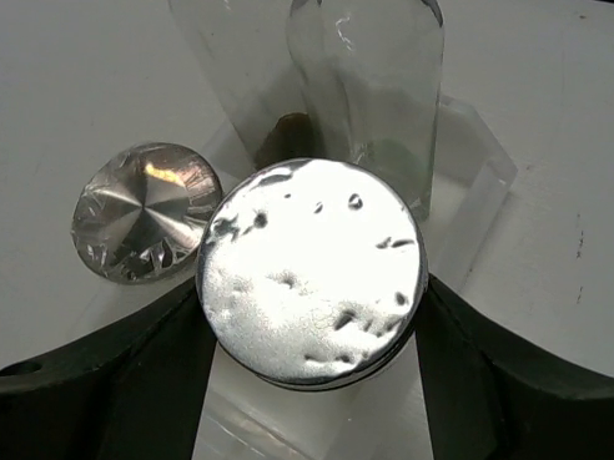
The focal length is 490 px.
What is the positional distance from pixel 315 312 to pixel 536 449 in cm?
6.3

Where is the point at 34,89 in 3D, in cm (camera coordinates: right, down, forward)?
(-26.7, -13.8, 49.3)

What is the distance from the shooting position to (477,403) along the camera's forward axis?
8.2cm

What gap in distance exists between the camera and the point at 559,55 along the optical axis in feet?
1.28

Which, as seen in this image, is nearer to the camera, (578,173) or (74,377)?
(74,377)

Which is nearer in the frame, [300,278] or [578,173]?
[300,278]

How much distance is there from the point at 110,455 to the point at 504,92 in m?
0.39

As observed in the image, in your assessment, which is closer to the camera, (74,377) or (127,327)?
(74,377)

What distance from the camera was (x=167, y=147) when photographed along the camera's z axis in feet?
0.76

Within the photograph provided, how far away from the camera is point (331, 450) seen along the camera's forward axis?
0.875 ft

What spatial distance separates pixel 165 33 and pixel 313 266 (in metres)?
0.45

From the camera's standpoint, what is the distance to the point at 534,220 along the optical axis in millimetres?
340

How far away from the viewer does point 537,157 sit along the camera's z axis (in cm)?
35.9

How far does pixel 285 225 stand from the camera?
0.12 m

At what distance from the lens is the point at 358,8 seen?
17.7cm

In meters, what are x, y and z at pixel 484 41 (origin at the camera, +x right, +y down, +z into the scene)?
(0.153, -0.162, 0.410)

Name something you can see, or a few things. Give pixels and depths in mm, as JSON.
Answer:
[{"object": "silver-lidded shaker", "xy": [311, 272], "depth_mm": 118}]

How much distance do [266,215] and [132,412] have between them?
0.06 meters
